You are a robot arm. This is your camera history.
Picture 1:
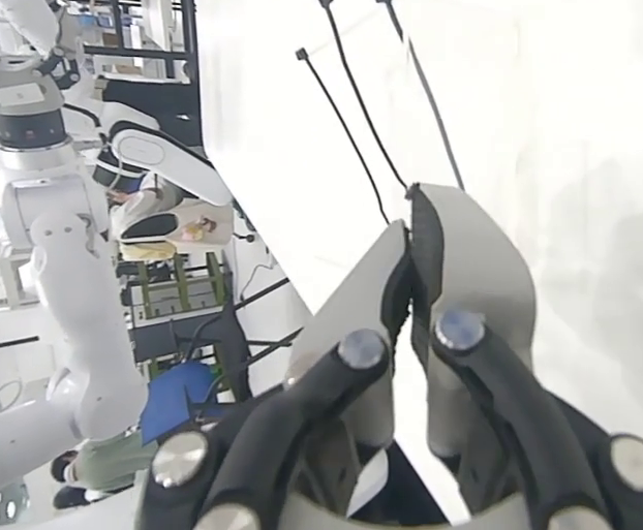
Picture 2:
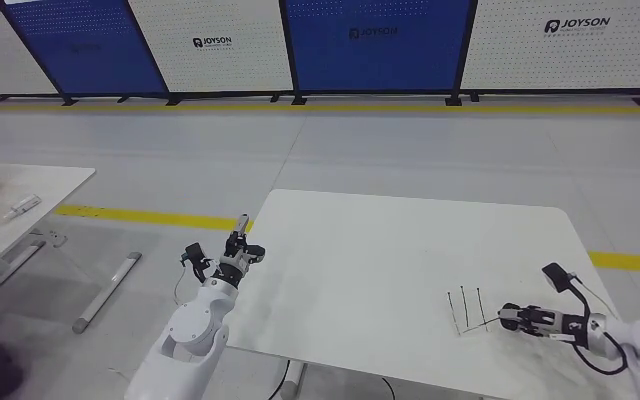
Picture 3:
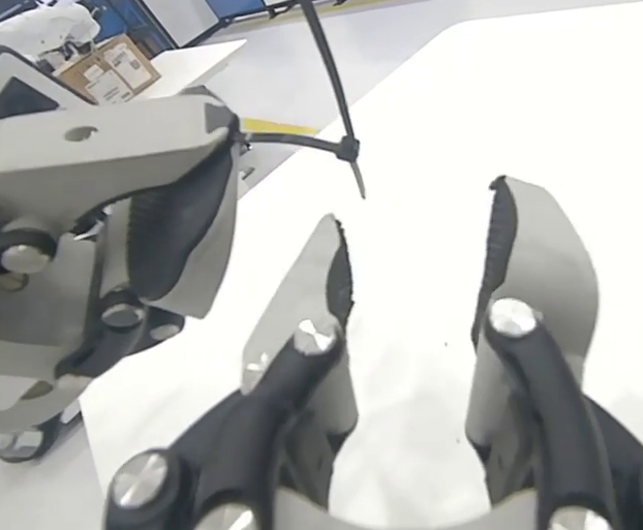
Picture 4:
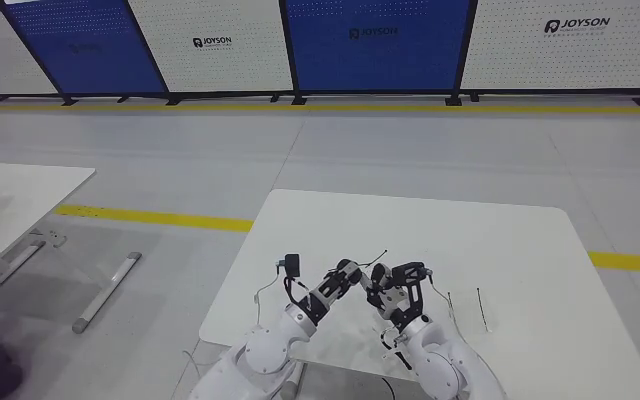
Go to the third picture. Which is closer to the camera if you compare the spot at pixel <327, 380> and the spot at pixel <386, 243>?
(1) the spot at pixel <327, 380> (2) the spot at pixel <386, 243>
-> 1
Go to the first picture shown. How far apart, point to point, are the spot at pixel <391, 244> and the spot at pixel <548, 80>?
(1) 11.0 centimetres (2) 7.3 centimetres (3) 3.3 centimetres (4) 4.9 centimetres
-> 2
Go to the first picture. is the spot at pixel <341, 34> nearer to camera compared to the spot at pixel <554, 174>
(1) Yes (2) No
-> 2
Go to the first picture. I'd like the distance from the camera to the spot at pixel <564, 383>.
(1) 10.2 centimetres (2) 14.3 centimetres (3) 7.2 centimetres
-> 2
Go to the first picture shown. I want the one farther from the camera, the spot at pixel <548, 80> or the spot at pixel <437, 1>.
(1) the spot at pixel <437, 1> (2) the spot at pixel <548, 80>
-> 1
